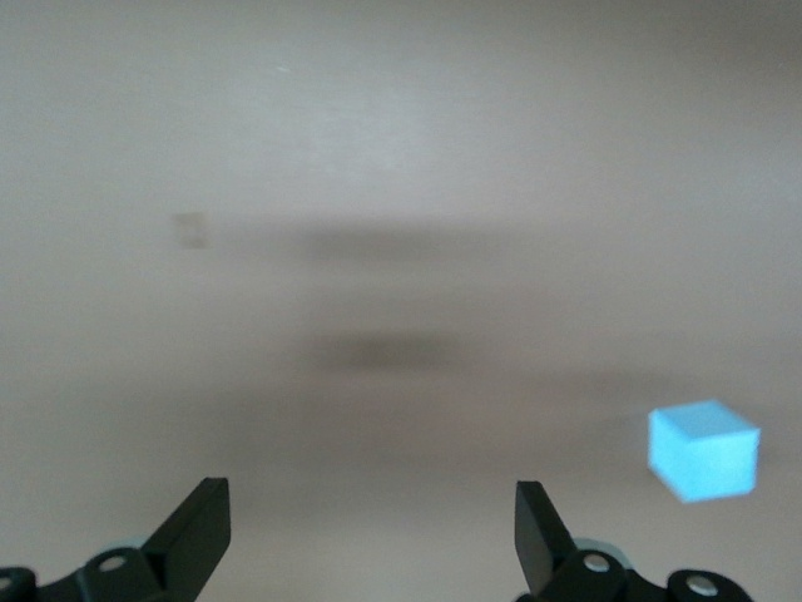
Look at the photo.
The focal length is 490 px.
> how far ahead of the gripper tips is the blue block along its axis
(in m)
0.247
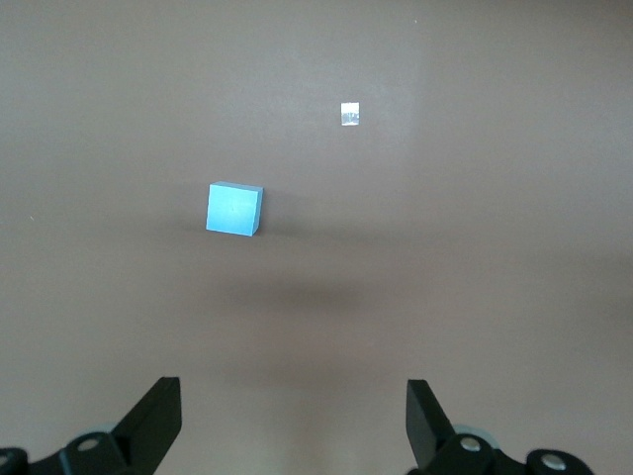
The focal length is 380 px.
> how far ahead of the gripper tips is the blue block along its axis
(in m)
0.343
